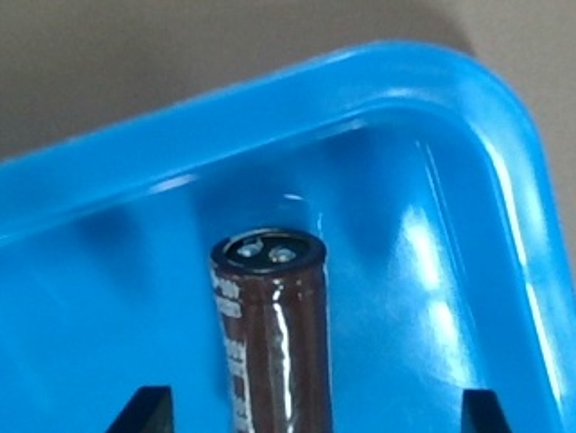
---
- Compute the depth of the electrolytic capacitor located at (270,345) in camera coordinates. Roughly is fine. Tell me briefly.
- Roughly 17 cm from the viewpoint.
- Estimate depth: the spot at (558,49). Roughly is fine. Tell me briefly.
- The spot at (558,49) sits about 18 cm away.
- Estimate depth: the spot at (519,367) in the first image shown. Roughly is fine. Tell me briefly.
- 19 cm.
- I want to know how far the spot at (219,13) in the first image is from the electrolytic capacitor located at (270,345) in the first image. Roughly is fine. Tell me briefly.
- They're about 8 cm apart.
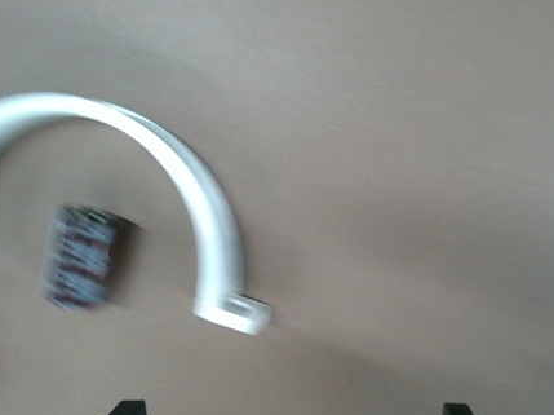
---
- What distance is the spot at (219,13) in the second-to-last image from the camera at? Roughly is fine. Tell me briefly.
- About 17 cm.
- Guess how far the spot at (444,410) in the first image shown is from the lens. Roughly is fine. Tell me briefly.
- The camera is 21 cm from the spot at (444,410) in the first image shown.
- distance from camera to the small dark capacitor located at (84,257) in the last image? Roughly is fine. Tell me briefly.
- Roughly 25 cm from the viewpoint.
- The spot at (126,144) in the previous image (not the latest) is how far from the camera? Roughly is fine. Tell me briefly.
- I'd estimate 15 cm.
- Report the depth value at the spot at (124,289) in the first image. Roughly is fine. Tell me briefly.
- Approximately 20 cm.
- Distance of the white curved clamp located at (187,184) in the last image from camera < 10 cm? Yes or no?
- No.
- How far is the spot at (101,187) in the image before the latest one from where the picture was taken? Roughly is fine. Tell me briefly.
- Depth: 15 cm.
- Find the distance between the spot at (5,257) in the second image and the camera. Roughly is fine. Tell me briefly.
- Its depth is about 29 cm.
